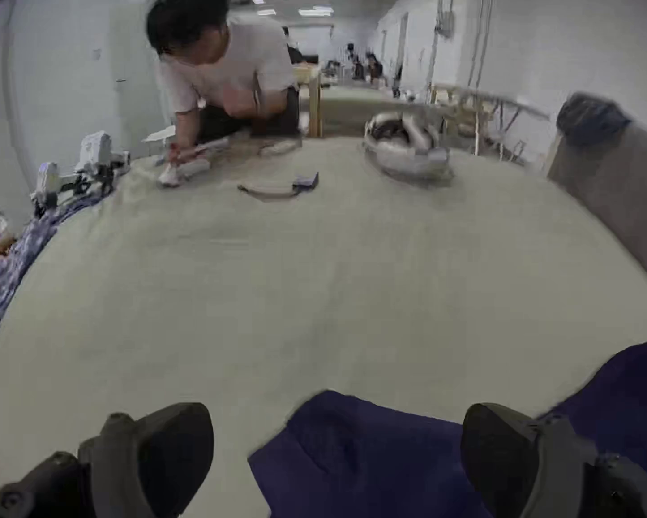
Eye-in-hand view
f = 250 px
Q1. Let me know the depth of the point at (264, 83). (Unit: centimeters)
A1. 68.2

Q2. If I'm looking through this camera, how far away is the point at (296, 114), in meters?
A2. 0.851

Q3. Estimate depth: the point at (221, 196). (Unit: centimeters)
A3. 45.2

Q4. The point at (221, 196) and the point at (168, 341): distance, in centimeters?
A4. 30.9

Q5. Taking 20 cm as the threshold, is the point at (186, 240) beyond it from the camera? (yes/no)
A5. Yes

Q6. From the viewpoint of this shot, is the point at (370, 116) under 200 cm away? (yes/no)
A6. Yes

